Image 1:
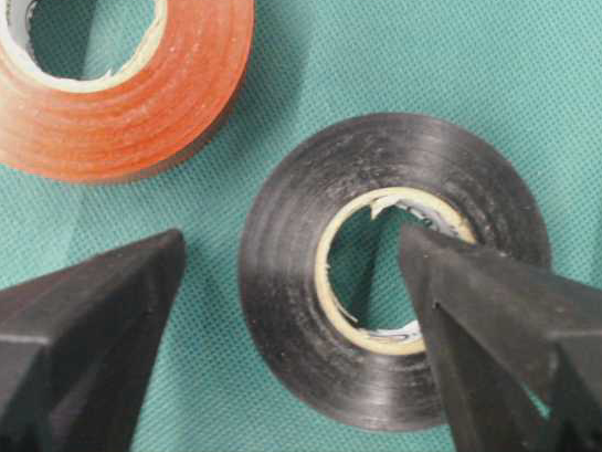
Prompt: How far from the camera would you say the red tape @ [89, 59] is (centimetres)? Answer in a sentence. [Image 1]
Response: It's roughly 16.9 centimeters from the lens.

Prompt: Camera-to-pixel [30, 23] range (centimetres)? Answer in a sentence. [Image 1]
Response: Pixel [30, 23] sits about 16.7 centimeters away.

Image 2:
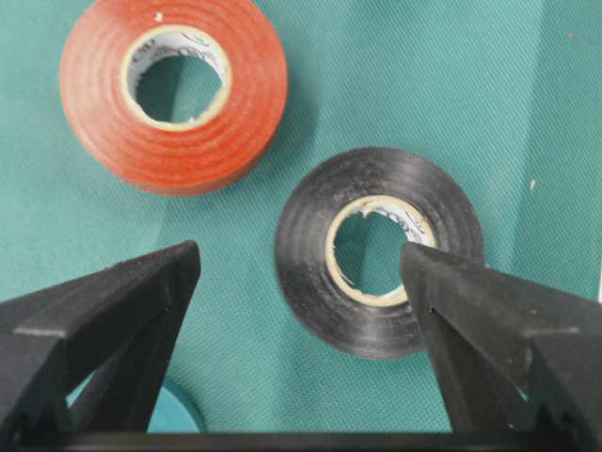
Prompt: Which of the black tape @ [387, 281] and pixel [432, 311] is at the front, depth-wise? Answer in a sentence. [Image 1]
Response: That's pixel [432, 311].

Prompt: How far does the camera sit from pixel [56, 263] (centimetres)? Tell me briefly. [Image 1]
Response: Somewhere near 16.9 centimeters.

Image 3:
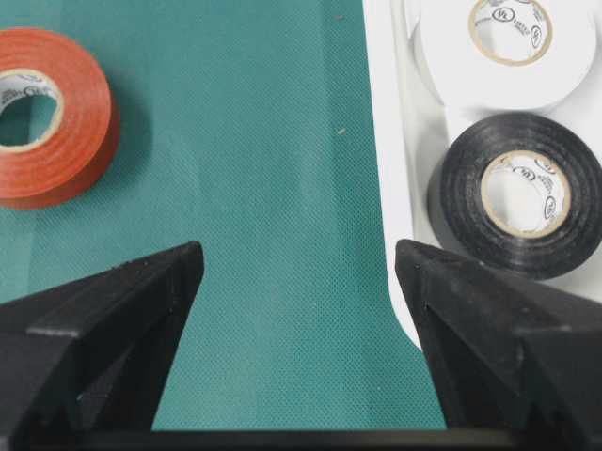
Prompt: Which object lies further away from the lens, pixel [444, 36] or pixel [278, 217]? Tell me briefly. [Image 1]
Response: Looks like pixel [444, 36].

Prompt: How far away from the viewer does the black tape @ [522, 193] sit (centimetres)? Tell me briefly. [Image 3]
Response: 26.5 centimeters or so.

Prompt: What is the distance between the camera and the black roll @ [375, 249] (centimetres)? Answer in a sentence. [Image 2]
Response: It's 21.8 centimeters away.

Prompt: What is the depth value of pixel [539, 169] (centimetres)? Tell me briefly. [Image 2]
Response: Roughly 22.7 centimeters.

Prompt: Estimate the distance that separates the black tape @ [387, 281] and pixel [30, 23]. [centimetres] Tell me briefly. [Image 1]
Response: Around 10.4 centimeters, point to point.

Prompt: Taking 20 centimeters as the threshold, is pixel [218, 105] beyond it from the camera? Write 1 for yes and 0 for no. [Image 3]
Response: 1

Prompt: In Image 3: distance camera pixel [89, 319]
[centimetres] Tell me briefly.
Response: About 9.5 centimeters.

